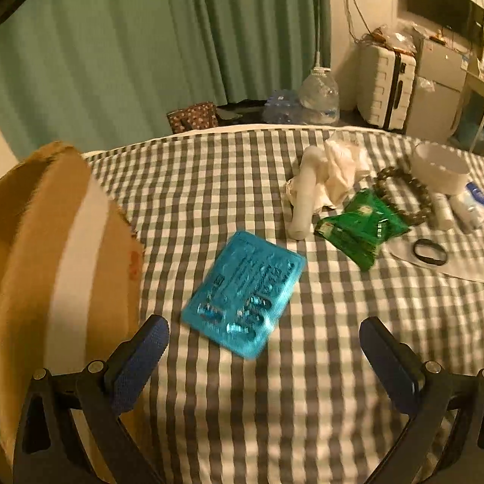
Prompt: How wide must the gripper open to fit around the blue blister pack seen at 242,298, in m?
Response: 0.07 m.

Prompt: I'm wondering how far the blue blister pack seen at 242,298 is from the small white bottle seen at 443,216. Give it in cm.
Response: 22 cm.

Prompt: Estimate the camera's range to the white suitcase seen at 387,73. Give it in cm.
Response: 91 cm.

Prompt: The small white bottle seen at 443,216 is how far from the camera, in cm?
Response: 19 cm.

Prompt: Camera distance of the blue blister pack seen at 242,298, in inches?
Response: 7 in.

